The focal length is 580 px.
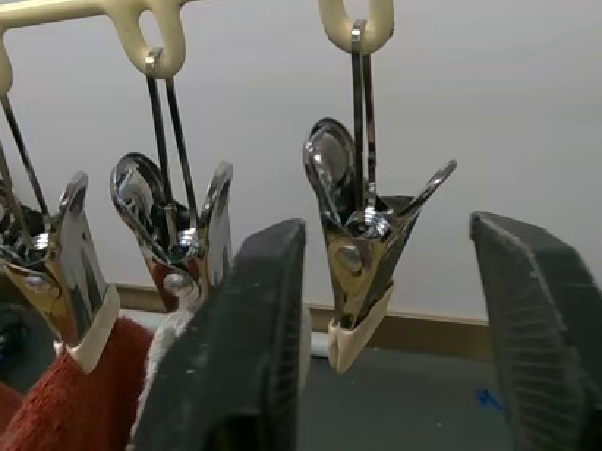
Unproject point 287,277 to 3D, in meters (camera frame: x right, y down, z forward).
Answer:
(-0.002, 0.007, 0.080)

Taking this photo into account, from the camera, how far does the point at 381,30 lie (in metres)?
0.13

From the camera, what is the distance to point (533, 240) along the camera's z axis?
8.3cm

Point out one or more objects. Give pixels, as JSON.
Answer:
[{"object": "empty end clip", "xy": [362, 249]}]

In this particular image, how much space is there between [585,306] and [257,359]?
0.134ft

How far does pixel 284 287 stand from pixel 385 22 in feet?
0.26

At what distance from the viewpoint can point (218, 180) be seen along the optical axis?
0.532ft

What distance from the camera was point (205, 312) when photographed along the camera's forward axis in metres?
0.07

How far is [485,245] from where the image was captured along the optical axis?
0.315ft

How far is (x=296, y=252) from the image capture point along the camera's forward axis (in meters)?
0.09

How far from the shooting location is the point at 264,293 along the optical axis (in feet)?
0.25

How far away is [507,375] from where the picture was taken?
8.6cm

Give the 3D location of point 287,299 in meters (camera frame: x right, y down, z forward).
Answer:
(-0.002, 0.010, 0.077)
